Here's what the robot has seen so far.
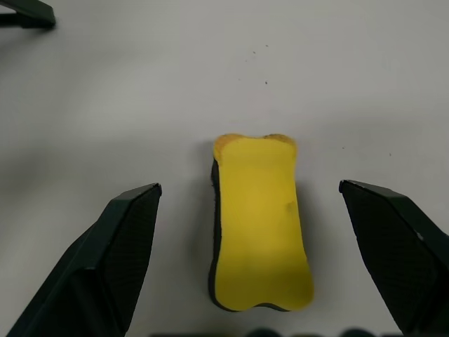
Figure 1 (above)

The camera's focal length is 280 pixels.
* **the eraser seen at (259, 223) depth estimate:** 106 mm.
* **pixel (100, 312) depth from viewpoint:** 64 mm.
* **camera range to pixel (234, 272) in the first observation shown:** 98 mm.
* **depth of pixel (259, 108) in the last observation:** 153 mm.
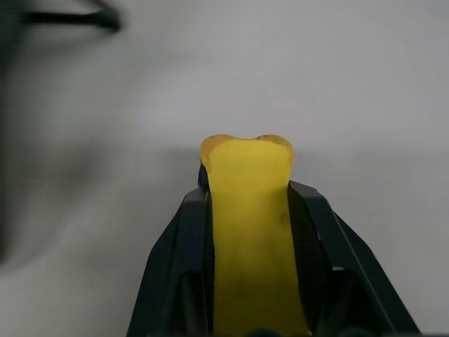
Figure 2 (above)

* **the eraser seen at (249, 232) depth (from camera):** 87 mm.
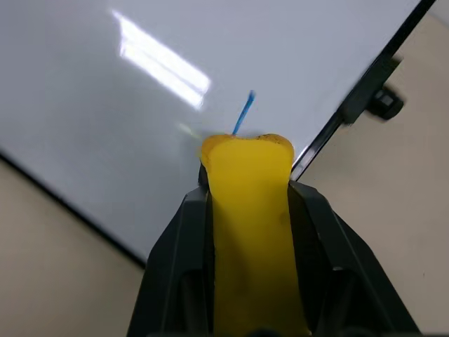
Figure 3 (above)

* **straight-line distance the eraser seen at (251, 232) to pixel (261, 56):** 84 mm.
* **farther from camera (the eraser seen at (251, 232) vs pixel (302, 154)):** Pixel (302, 154).
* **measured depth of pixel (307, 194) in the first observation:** 130 mm.
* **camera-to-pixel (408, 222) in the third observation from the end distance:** 68 mm.
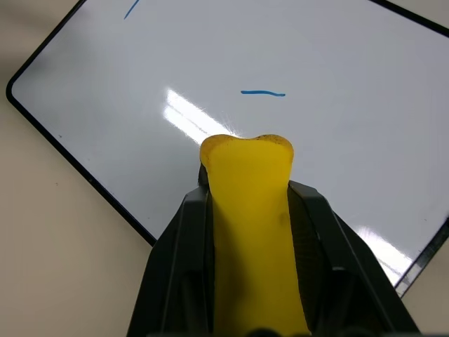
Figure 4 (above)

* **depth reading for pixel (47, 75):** 205 mm.
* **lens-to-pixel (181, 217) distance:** 75 mm.
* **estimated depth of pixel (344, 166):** 160 mm.
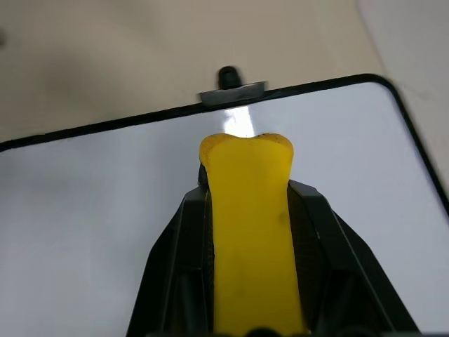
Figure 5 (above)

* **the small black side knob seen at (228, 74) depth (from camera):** 137 mm.
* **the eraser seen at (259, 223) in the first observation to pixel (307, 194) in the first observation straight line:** 36 mm.
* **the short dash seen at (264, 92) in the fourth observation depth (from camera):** 178 mm.
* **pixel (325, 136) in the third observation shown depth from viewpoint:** 128 mm.
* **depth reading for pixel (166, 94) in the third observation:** 128 mm.
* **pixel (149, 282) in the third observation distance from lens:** 61 mm.
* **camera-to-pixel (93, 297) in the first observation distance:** 62 mm.
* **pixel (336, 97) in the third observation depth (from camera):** 127 mm.
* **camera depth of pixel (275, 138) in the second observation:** 100 mm.
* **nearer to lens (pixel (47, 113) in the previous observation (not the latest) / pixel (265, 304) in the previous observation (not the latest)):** Pixel (265, 304) in the previous observation (not the latest).
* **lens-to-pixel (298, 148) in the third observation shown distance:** 128 mm.
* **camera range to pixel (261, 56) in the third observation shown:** 128 mm.
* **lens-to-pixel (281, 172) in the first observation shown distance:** 117 mm.
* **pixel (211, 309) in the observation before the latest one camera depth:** 68 mm.
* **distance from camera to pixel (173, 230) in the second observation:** 71 mm.
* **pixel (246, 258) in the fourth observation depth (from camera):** 86 mm.
